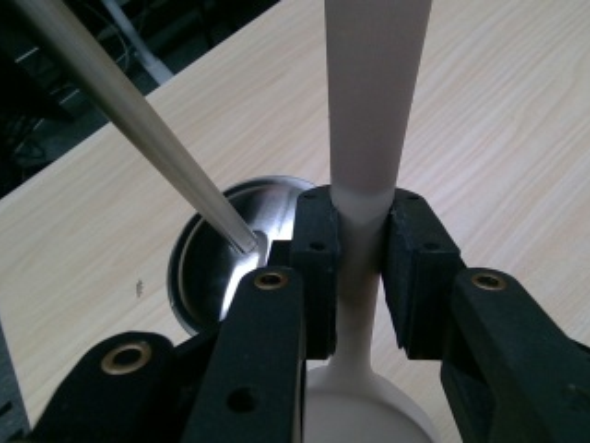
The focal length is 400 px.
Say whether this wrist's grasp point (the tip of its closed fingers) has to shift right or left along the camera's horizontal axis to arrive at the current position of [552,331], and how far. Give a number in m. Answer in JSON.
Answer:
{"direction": "right", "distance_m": 0.020}

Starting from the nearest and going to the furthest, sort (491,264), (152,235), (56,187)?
(491,264)
(152,235)
(56,187)

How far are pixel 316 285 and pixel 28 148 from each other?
5.733 feet

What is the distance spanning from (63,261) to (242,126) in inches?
7.91

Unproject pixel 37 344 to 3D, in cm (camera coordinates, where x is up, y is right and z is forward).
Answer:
(-9.8, -20.3, 33.7)

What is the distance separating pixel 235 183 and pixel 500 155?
0.727 ft

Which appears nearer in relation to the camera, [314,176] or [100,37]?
[314,176]

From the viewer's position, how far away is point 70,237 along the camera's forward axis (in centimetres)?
38.7

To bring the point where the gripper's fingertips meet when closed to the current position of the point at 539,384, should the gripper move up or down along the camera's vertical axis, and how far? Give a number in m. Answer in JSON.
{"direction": "down", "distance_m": 0.019}

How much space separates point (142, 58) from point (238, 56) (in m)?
1.21

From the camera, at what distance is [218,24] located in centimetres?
149.9

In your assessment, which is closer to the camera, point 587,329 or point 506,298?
point 506,298

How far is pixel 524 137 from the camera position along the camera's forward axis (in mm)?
296

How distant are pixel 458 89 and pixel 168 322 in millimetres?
306

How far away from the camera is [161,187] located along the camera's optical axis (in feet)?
1.26

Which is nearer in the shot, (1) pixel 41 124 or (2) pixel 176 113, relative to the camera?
(2) pixel 176 113

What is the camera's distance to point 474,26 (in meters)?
0.37

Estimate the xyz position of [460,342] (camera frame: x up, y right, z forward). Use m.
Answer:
(-0.023, 0.032, 0.074)

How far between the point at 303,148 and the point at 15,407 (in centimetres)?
106.0

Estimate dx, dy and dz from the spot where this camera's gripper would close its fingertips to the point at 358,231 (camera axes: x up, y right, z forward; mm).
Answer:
(0, -5, -15)

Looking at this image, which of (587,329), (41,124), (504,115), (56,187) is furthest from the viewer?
(41,124)

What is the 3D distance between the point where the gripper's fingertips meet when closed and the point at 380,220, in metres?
0.01

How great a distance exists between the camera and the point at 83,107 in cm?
155.5

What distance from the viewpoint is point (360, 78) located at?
0.231 feet

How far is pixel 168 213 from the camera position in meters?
0.37

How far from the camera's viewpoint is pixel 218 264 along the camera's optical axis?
0.31 metres

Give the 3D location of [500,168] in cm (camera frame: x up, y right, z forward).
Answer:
(4.0, 15.6, 28.9)
